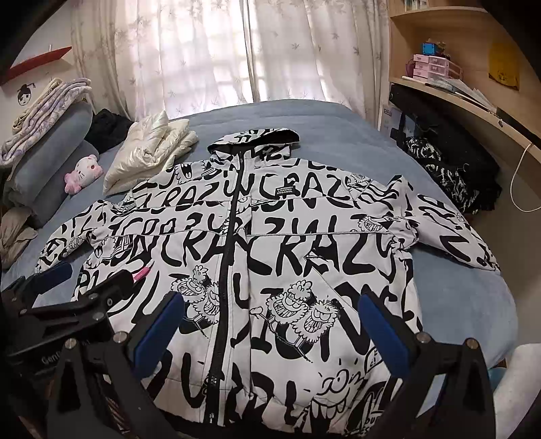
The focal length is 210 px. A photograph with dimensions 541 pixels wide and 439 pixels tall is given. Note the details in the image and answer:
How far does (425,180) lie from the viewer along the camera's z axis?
1.518 feet

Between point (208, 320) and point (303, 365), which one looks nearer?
point (303, 365)

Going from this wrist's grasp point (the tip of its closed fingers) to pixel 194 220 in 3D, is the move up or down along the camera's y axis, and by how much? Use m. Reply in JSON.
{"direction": "up", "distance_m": 0.062}

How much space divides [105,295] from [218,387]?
0.490ft

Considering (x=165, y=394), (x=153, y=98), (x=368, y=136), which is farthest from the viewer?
(x=153, y=98)

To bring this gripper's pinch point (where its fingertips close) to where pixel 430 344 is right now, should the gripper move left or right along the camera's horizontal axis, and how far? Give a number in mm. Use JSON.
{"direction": "right", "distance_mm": 63}

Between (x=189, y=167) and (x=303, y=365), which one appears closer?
(x=303, y=365)

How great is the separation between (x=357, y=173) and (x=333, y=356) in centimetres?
44.8

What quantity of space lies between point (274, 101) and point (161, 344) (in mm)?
1414

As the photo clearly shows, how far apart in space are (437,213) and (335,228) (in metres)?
0.270

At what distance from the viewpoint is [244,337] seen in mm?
215

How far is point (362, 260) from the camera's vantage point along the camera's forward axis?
28.6cm

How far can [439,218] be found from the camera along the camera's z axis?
33.9 cm

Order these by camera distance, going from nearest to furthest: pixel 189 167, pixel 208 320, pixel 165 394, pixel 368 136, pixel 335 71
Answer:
1. pixel 165 394
2. pixel 208 320
3. pixel 189 167
4. pixel 368 136
5. pixel 335 71

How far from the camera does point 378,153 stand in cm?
57.9

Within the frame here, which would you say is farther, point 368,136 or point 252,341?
point 368,136

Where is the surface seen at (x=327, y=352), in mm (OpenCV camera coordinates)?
(62, 131, 193)

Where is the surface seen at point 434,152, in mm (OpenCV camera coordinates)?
(766, -378, 689)

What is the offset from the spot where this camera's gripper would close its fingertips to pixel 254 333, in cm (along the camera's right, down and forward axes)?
(-2.0, 8.0, 9.0)

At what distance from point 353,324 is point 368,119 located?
1362 mm

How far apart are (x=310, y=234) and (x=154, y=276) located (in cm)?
27.9

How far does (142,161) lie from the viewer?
506mm

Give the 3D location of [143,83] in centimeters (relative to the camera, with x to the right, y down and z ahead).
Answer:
(-94.3, -110.1, 100.3)

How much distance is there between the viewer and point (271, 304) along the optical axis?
0.882 ft

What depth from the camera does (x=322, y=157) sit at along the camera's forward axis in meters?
0.560

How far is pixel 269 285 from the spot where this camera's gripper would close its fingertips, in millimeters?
173

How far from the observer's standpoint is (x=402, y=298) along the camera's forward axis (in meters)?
0.218
